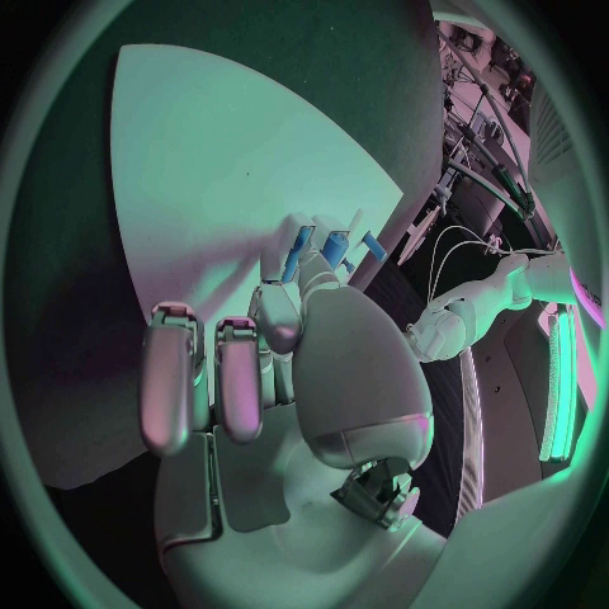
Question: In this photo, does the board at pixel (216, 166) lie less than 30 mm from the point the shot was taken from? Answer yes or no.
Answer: no

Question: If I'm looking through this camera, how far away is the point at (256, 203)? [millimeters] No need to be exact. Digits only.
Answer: 98

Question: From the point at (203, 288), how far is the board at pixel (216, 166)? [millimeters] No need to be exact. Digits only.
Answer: 69

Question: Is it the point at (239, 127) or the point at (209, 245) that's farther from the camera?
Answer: point at (209, 245)

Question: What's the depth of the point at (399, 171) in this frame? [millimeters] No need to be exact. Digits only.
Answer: 202

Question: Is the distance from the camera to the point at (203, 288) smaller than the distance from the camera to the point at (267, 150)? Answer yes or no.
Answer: no

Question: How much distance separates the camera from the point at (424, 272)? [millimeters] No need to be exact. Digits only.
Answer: 2173

